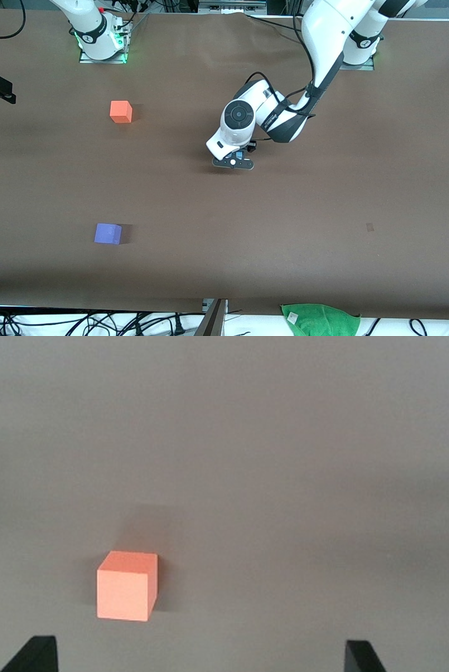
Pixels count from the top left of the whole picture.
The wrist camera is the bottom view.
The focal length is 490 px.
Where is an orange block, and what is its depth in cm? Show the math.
Position in the image: (127, 585)
Endpoints: (127, 551), (127, 620)
Span in the image = 620 − 551 = 69 px
Physical span ≈ 8.4 cm
Distance = focal length × physical span ÷ span in the image = 490 × 8.4 ÷ 69 = 59.7 cm
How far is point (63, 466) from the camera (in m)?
0.59
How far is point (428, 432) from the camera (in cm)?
57.3
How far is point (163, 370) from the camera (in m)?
0.56
